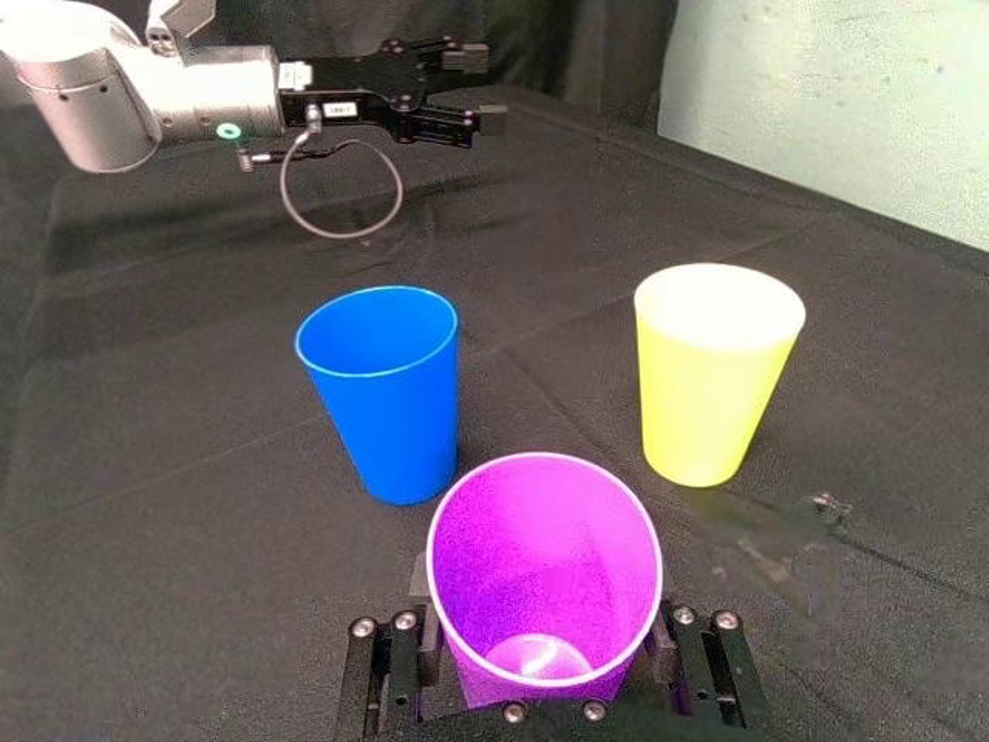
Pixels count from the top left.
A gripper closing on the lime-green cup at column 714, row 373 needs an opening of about 5 cm.
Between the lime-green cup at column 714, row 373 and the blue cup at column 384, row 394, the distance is 12 cm.
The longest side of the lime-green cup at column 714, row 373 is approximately 10 cm.
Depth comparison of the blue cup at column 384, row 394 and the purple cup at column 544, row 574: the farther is the blue cup.
